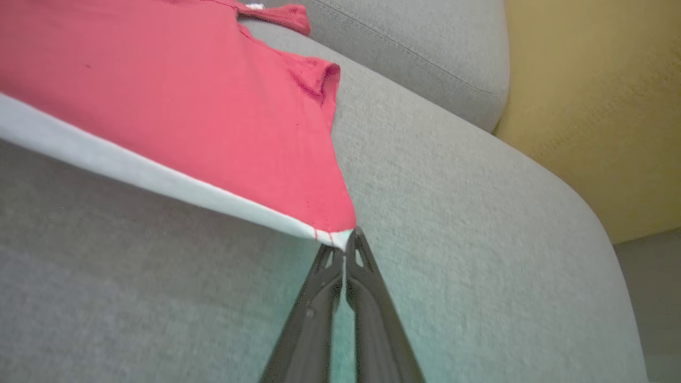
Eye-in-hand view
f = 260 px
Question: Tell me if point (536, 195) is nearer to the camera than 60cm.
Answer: yes

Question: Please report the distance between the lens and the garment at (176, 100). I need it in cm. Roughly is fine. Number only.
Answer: 13

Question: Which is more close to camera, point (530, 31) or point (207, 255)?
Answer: point (207, 255)

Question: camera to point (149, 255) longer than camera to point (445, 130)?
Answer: no

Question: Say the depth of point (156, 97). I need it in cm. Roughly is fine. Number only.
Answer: 13

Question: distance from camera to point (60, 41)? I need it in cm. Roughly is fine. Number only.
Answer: 12

